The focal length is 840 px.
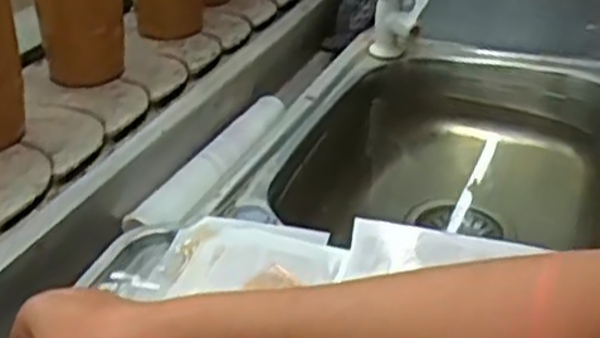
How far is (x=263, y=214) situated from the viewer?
685mm

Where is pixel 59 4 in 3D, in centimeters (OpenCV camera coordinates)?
(-24.1, -16.5, 84.0)

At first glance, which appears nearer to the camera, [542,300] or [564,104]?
[542,300]

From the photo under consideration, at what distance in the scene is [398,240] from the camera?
0.596m

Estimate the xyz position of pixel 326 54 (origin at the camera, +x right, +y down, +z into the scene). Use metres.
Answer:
(0.034, -0.149, 1.089)

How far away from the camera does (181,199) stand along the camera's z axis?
2.308 feet

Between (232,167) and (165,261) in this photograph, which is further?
(232,167)

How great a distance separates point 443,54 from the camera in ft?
3.273

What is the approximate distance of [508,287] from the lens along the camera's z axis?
1.140 feet

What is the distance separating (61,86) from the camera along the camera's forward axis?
34.39 inches

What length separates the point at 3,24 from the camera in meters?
0.722

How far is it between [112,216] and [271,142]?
0.170 meters

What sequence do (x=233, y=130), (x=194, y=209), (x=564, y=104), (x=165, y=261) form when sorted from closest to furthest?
(x=165, y=261) < (x=194, y=209) < (x=233, y=130) < (x=564, y=104)

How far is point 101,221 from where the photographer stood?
0.695 metres

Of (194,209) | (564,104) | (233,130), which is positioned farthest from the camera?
(564,104)

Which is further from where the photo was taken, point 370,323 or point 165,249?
point 165,249

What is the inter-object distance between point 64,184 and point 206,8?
419mm

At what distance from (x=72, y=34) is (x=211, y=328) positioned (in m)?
0.551

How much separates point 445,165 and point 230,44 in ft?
0.923

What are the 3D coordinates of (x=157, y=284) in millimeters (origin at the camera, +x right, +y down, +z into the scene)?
(-100, 81, 586)

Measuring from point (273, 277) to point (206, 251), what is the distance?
0.074 metres

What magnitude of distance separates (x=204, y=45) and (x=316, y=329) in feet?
2.026

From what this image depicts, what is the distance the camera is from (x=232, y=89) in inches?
31.96
